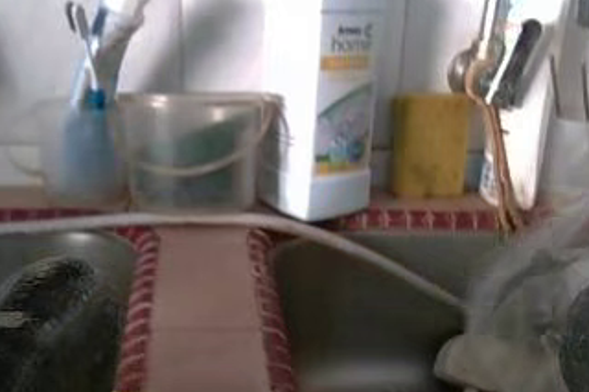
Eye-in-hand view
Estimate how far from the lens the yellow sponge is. 63.9 cm
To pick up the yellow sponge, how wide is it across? 6.5 cm
